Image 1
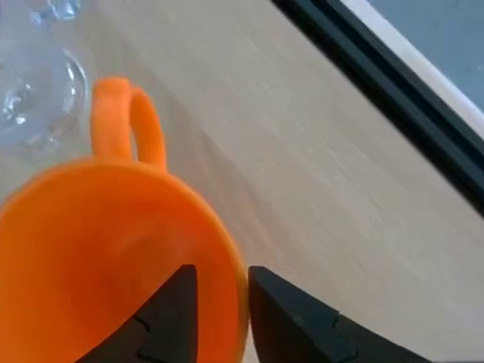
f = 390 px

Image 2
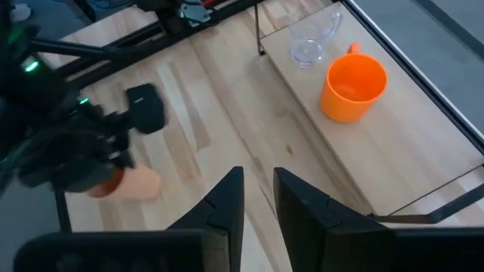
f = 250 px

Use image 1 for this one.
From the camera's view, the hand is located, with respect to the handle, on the right.
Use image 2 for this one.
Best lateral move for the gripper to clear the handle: left.
